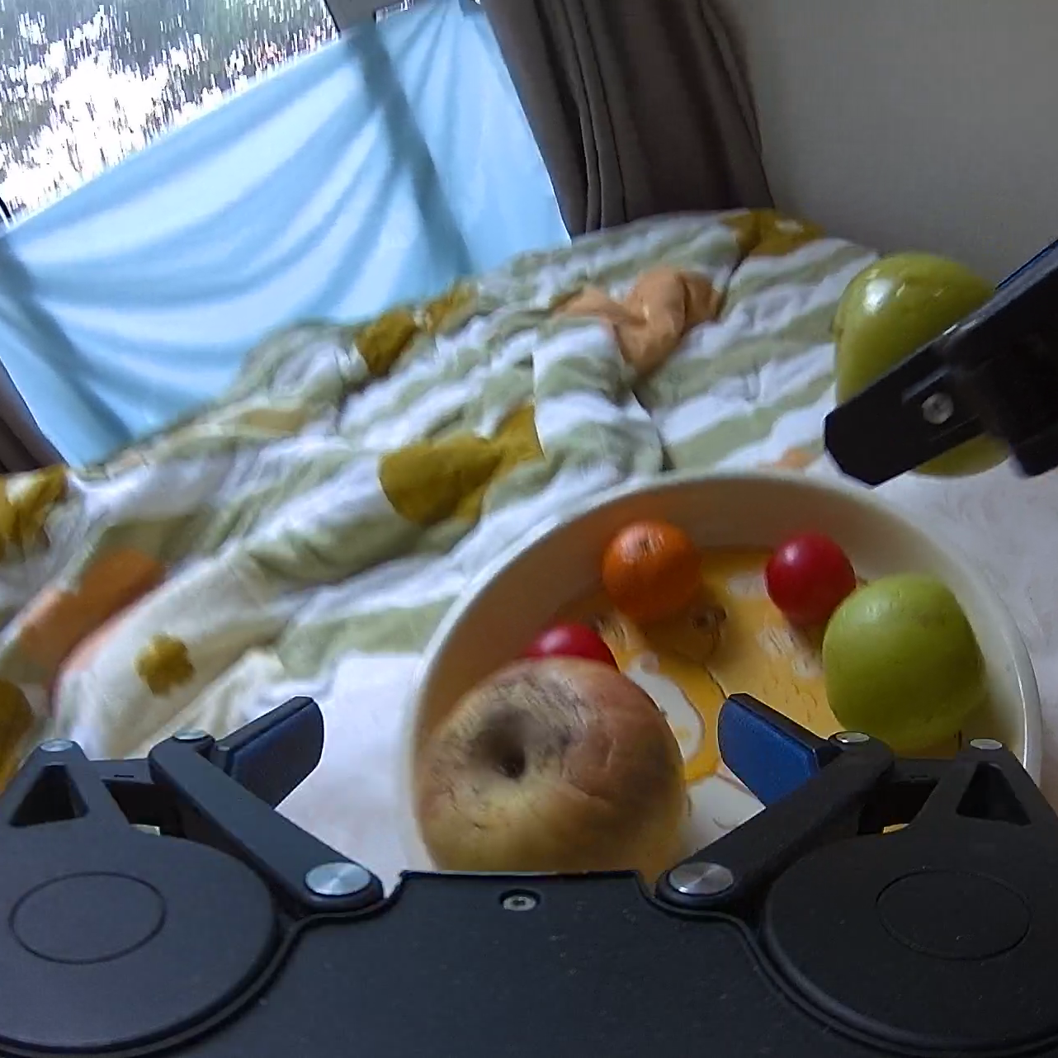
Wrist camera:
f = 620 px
is the small orange at (x=650, y=560) narrow enough for a gripper opening of 0.083 metres? Reply YES or NO.
YES
Is the wrinkled brown apple a place that the small orange at (x=650, y=560) reaches by moving closer to the camera or farther from the camera?
closer
The small orange at (x=650, y=560) won't move. To reach it, does the wrinkled brown apple go up or down in the image?
up
